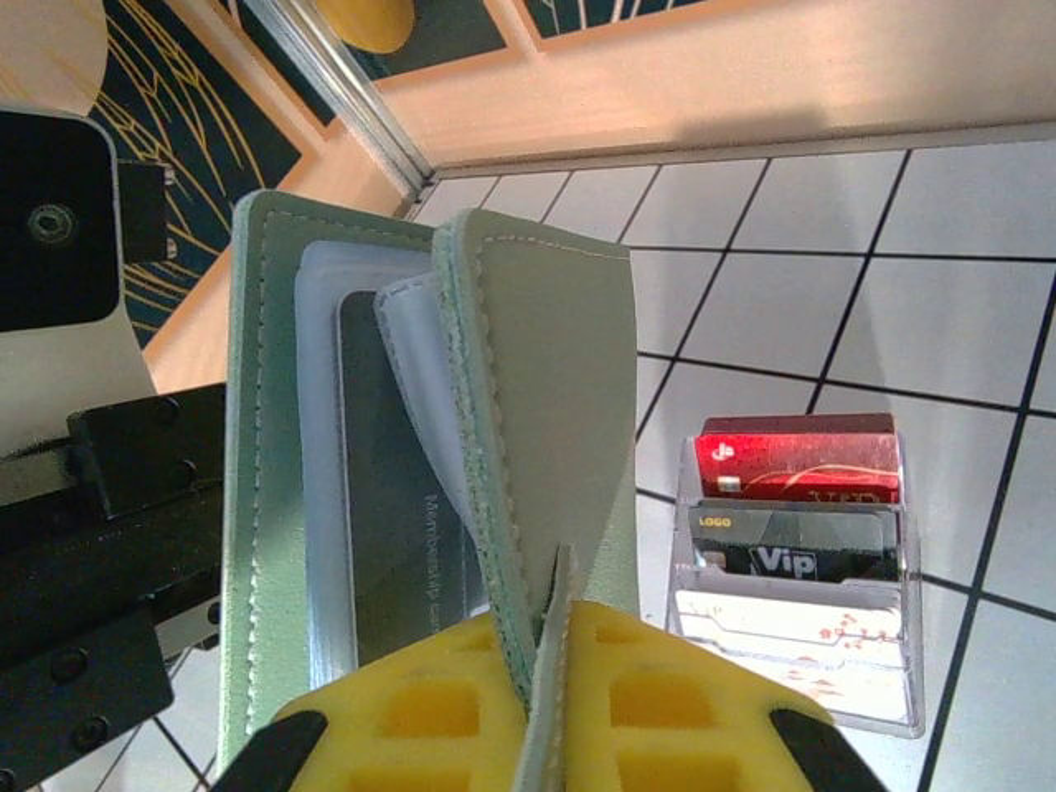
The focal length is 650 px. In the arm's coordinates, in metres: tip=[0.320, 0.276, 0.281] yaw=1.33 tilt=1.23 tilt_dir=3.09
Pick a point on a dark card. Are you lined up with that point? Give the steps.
Dark card: at (416, 573)
Spot straight below the gripper: (542, 643)
Gap right in the picture: about -0.022 m
Gap up in the picture: about 0.015 m
Picture right, in the arm's axes = (cos(yaw), sin(yaw)) = (cos(1.33), sin(1.33)) = (0.238, 0.971)
Picture up, in the arm's axes = (-sin(yaw), cos(yaw)) = (-0.971, 0.238)
Move = gap right * picture right + gap up * picture up = -0.022 * (0.238, 0.971) + 0.015 * (-0.971, 0.238) = (-0.020, -0.018) m
New position = tip + move = (0.320, 0.276) + (-0.020, -0.018) = (0.300, 0.258) m
Distance to move = sqrt((-0.020)^2 + (-0.018)^2) = 0.027 m
Lined up (within 0.02 m)? 0.027 >= 0.02, so no
